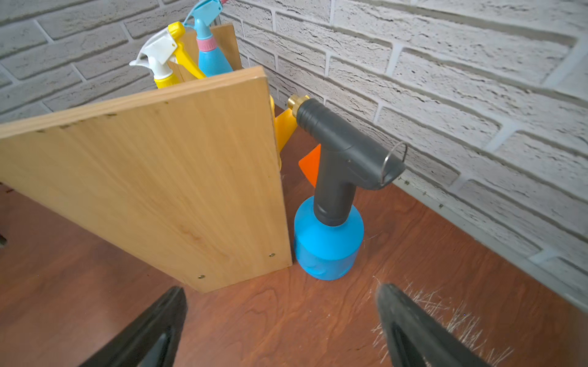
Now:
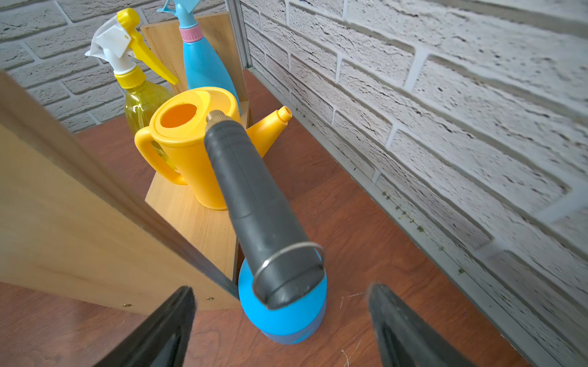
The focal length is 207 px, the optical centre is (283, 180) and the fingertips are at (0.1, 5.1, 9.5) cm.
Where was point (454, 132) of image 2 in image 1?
[426, 101]
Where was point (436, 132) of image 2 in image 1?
[413, 103]
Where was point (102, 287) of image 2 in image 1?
[199, 252]
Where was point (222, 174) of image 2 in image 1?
[323, 131]
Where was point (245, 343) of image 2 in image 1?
[298, 291]
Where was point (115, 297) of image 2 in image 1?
[197, 265]
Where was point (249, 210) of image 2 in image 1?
[350, 144]
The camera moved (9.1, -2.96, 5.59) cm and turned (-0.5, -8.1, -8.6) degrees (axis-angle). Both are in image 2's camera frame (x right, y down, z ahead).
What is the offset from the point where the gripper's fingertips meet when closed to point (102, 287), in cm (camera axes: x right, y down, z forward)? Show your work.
Same point in image 1: (199, 252)
Lens distortion: small
With the camera's turn undone = (199, 252) rotated by (0.5, 8.1, 8.6) degrees = (223, 236)
Disparity in x = 223 - 102 = 121 px
Pixels from centre = 223 - 283 = -60 px
Depth = (focal length * move right - pixels from centre * move ahead) / disparity = (207 * 9.1 - (-60) * 5.59) / 121 = (1883.7 - (-335.4)) / 121 = 2219.1 / 121 = 18.3 cm
Right of the camera: about -16.1 cm
Down from the camera: about 9.0 cm
From the fingertips = (right, down, depth) - fingertips = (-16.1, 9.0, 18.3) - (0.1, 5.1, 9.5) = (-16.2, 3.9, 8.8) cm
Would the fingertips close on that exact spot? no
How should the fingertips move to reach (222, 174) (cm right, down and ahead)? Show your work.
Same point in image 1: (323, 131)
Lens distortion: small
With the camera's turn undone = (323, 131) rotated by (0.5, 8.1, 8.6) degrees = (362, 136)
Disparity in x = 362 - 222 = 140 px
Pixels from centre = 362 - 283 = 79 px
Depth = (focal length * move right - pixels from centre * move ahead) / disparity = (207 * 9.1 - 79 * 5.59) / 140 = (1883.7 - 441.61) / 140 = 1442.09 / 140 = 10.3 cm
Right of the camera = (x - centre x) * depth / focal length = (222 - 283) * 10.3 / 207 = -3.0 cm
Down from the camera = (y - centre y) * depth / focal length = (174 - 180) * 10.3 / 207 = -0.3 cm
From the fingertips = (right, down, depth) - fingertips = (-3.0, -0.3, 10.3) - (0.1, 5.1, 9.5) = (-3.1, -5.4, 0.8) cm
Would the fingertips close on that exact spot? no
